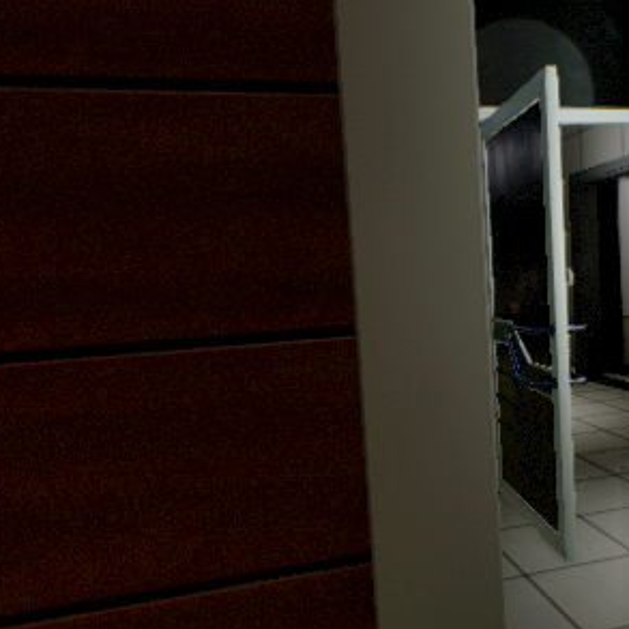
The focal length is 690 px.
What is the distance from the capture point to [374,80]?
4.69ft

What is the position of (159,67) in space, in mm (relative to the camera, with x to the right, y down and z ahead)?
(-277, -469, 1422)

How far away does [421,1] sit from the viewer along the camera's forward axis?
1.43 m

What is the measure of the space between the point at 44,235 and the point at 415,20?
0.84m

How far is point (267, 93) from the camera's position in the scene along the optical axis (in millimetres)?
1441

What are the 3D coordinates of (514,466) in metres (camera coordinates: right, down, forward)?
(1.02, 0.78, 3.34)

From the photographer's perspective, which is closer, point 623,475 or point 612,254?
point 623,475

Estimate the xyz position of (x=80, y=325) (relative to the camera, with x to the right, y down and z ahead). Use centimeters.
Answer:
(-43, 2, 142)

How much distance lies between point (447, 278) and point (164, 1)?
2.51 feet

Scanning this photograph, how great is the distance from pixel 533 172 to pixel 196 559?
2.07m

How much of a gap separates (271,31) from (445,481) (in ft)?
3.29

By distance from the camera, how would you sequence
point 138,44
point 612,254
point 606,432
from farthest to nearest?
point 612,254, point 606,432, point 138,44

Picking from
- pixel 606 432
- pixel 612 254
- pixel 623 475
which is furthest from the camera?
pixel 612 254

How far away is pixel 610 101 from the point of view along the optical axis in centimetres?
357

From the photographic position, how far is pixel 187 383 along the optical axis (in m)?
1.45

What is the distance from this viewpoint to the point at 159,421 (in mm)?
1445

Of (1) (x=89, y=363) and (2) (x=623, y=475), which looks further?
(2) (x=623, y=475)

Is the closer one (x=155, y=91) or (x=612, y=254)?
(x=155, y=91)

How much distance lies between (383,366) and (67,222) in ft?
2.17

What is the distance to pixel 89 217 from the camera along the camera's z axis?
4.66ft

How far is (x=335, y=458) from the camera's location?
1481 mm

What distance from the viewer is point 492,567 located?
149 cm

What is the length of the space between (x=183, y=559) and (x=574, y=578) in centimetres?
172
